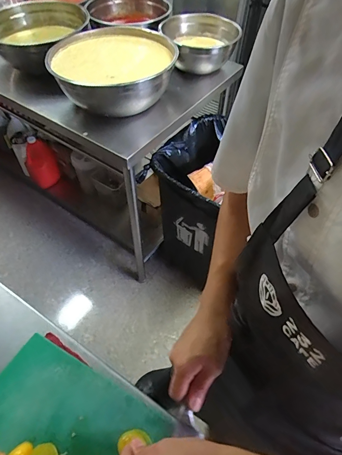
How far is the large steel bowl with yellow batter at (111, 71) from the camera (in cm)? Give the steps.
Endpoints: (44, 62), (176, 62)
Real size ~ 43.3 cm
Size in the image = 176 - 44 = 132 px
Focal length ~ 320 px
Depth = focal length * real size / size in the image = 320 * 43.3 / 132 = 105.0 cm
